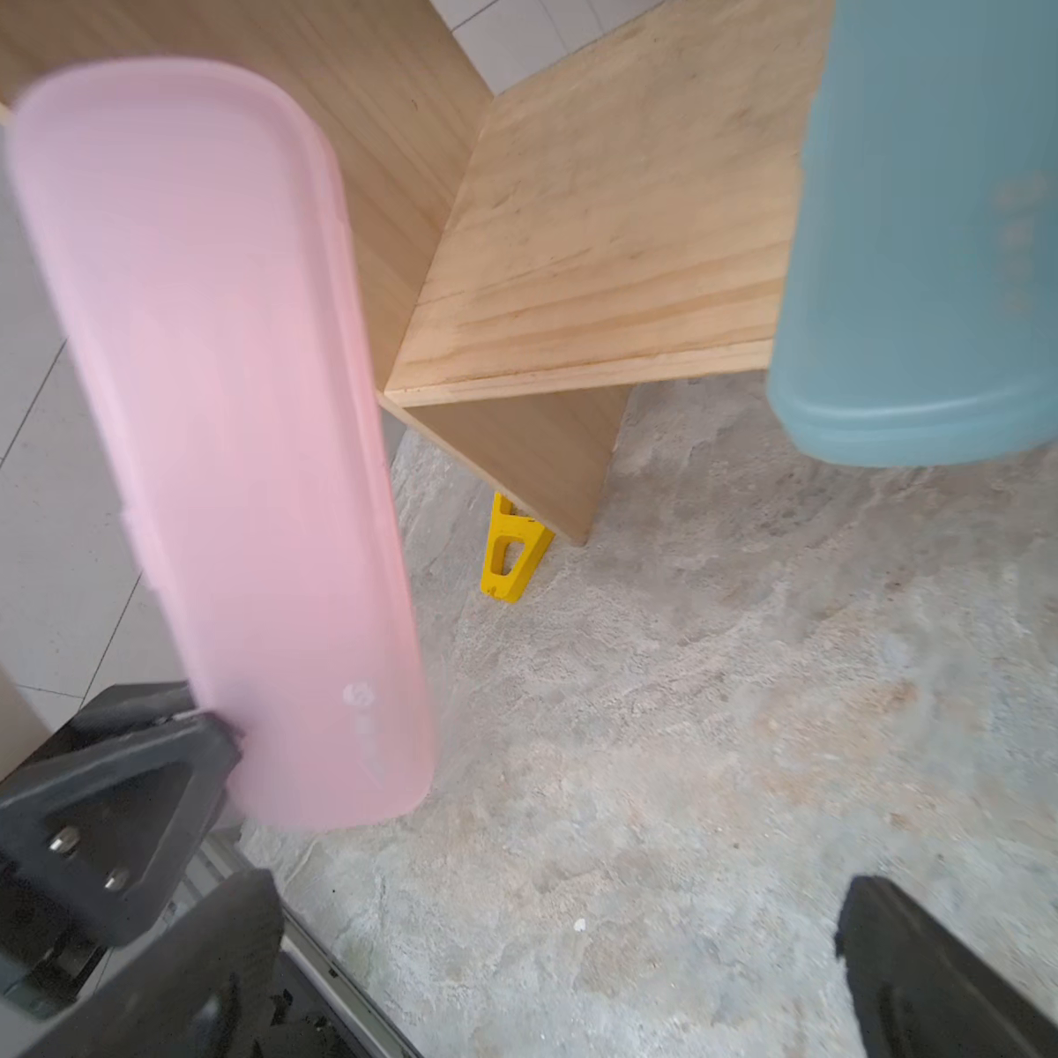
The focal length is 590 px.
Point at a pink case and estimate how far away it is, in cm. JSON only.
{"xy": [173, 167], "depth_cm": 14.4}
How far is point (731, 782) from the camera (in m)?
0.37
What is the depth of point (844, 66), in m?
0.20
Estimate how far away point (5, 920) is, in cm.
20.0
